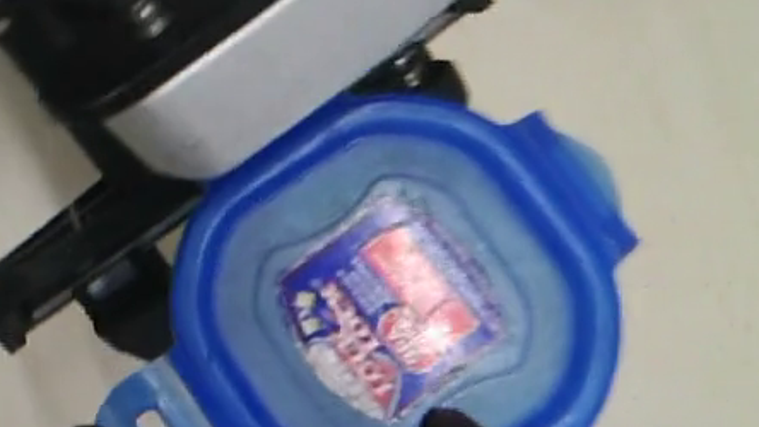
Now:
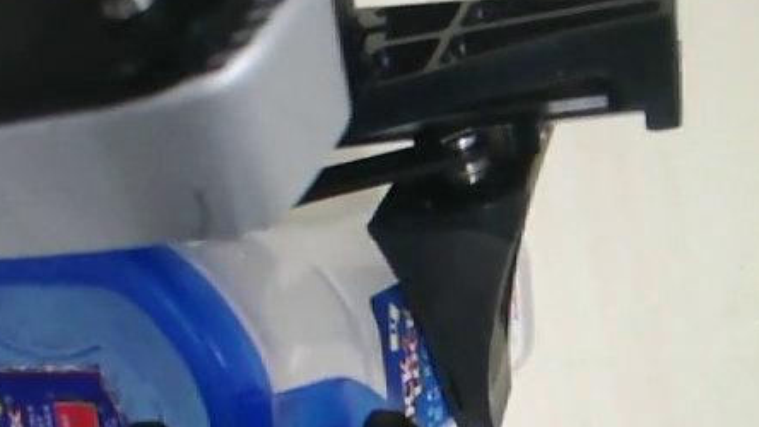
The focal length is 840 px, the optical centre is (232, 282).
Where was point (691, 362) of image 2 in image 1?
hidden
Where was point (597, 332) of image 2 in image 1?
hidden
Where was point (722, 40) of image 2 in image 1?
[514, 78]
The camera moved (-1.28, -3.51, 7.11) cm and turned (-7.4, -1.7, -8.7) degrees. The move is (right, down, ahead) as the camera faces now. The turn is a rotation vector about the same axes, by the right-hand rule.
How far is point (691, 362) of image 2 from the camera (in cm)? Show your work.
Same point in image 1: hidden, so can't triangulate
Depth ≈ 29.5 cm
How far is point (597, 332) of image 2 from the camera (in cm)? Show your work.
Same point in image 1: hidden, so can't triangulate
Depth ≈ 29.1 cm
